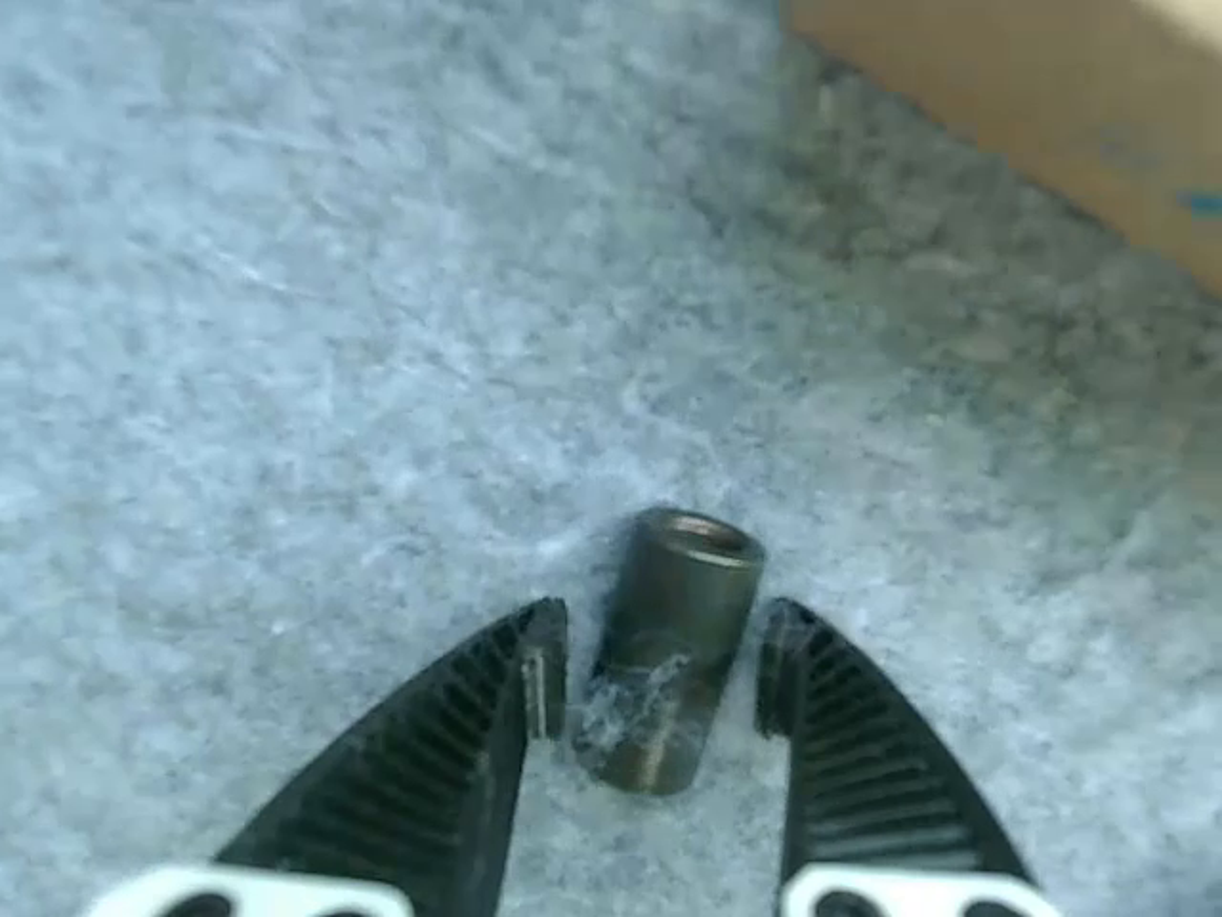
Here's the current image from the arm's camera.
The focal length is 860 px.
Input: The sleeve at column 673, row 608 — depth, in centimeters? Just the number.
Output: 10.8
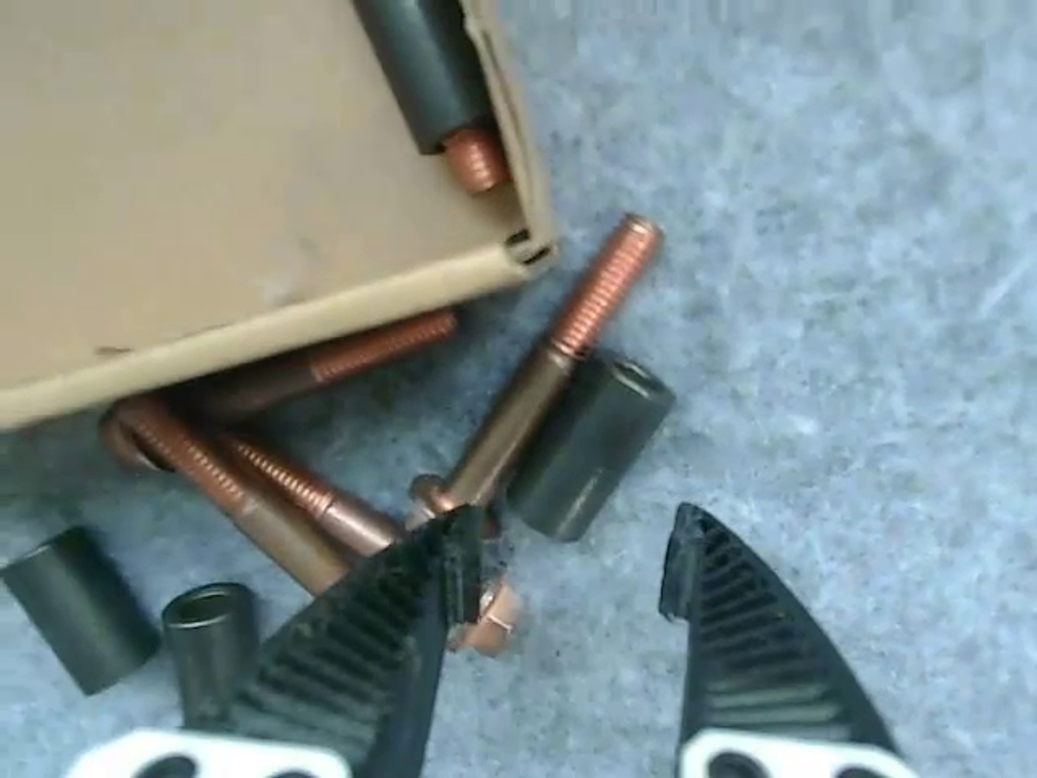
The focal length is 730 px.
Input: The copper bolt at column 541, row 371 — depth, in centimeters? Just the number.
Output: 13.8
